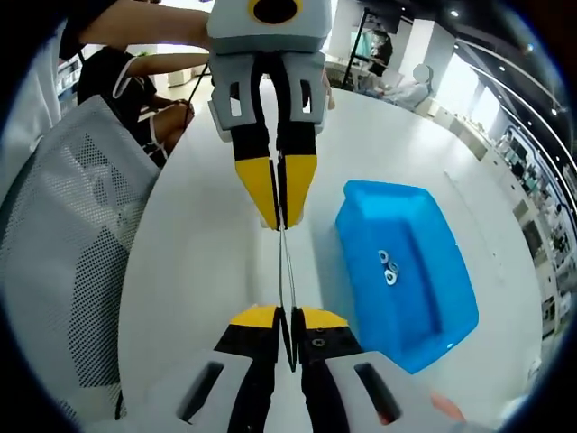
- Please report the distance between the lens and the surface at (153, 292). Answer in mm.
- 129 mm.
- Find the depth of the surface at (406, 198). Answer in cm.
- 18.9 cm.
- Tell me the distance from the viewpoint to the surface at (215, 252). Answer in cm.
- 16.4 cm.
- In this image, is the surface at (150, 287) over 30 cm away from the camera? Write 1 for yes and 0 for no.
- 0
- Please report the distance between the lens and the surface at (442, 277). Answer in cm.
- 15.4 cm.
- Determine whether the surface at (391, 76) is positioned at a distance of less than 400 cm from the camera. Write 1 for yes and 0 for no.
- 1
